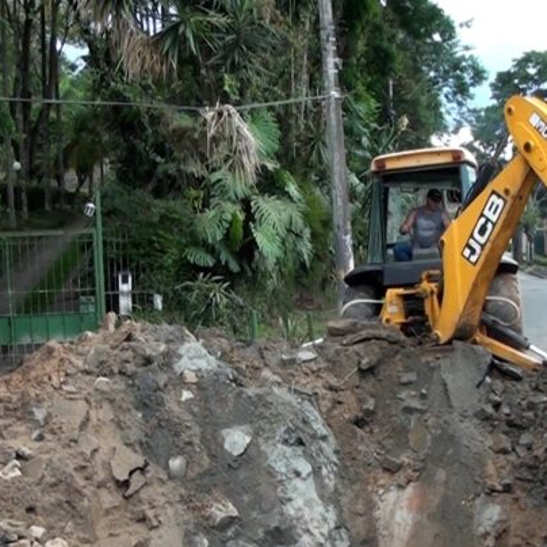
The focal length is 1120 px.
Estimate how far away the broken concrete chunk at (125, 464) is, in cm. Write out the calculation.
Edges: (133, 450), (114, 479)
Actual span ≈ 28.3 cm
Apparent span = √((133 − 114)² + (479 − 450)²) = 35 px
Depth = focal length × actual span ÷ apparent span = 1120 × 28.3 ÷ 35 = 905.6 cm
